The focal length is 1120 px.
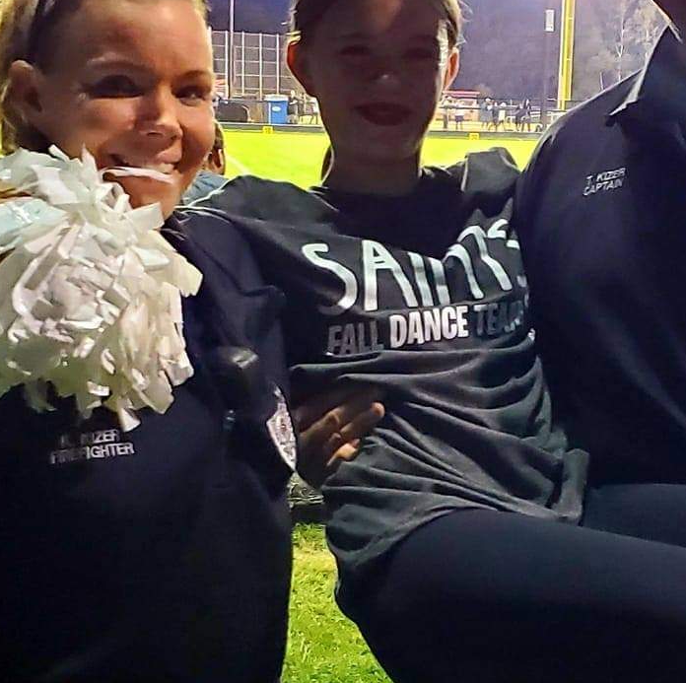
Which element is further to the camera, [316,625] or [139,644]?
[316,625]

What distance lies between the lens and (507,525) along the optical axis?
3.97 ft

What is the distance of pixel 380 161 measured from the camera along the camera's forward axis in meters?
1.48

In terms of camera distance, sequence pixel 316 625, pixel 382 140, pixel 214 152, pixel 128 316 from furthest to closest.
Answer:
1. pixel 316 625
2. pixel 214 152
3. pixel 382 140
4. pixel 128 316

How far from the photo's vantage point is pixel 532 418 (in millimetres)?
1397

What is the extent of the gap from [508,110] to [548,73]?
4.74ft

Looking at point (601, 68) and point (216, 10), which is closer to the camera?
point (216, 10)

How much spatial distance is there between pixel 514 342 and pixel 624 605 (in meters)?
0.43

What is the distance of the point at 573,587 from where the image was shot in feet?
3.71

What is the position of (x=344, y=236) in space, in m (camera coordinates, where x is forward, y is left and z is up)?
(1.44, 0.00, 0.14)

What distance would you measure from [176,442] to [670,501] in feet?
1.94

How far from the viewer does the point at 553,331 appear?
1444 mm

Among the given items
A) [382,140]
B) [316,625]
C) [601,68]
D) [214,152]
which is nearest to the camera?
[382,140]

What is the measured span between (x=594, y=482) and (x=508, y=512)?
0.18m

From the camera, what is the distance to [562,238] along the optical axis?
1452mm

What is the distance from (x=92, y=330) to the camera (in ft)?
3.92

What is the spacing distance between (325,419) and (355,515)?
0.14 m

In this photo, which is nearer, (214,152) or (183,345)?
(183,345)

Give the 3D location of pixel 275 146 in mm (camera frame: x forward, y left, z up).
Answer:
(9327, 548, 1614)

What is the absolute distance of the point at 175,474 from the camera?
4.50 feet

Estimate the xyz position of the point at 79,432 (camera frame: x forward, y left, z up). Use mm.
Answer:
(1350, 307, -107)

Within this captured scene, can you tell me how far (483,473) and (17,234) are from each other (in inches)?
23.0

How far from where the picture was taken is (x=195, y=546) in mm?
1382
